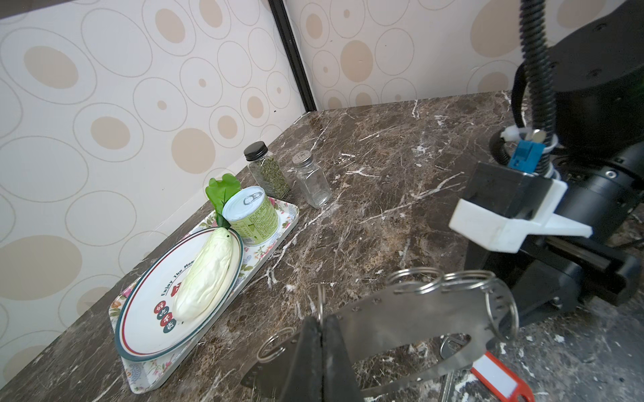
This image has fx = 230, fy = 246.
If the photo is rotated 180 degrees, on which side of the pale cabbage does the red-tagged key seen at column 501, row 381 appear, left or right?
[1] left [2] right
1
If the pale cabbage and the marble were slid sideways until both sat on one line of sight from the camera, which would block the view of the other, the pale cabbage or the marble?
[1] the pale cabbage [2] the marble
1
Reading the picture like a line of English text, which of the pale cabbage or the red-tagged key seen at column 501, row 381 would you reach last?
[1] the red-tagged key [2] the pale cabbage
1
